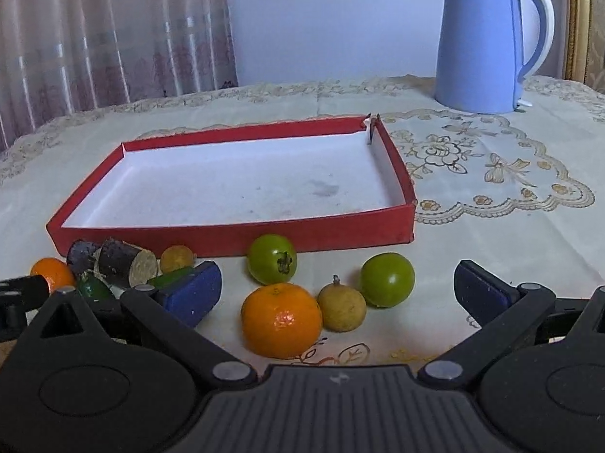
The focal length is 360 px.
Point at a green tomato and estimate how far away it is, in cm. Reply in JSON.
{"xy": [385, 274], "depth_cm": 20.4}
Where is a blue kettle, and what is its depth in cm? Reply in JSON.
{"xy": [482, 69], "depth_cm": 51.7}
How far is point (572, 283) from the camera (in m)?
0.209
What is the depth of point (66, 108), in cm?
80.0
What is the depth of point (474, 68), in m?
0.521
